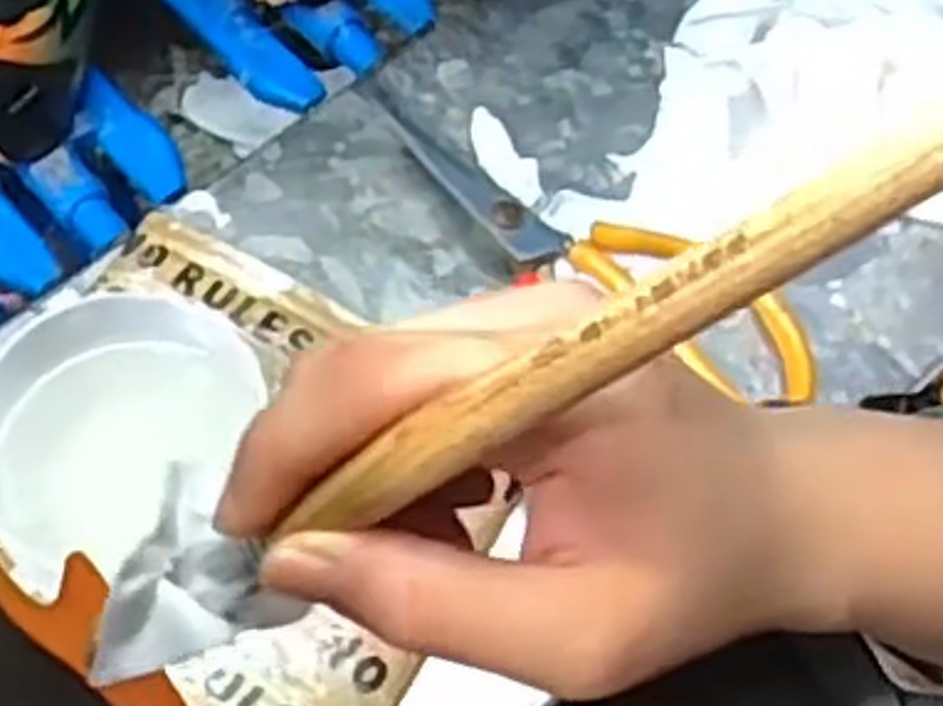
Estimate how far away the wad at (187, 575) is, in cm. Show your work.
Endpoints: (94, 681), (305, 604)
Physical span ≈ 4.1 cm
Span in pixels = √((305 - 94)² + (681 - 604)²) = 225 px
Focal length ≈ 1410 px
Distance = focal length · physical span / span in pixels = 1410 · 4.1 / 225 = 25.7 cm
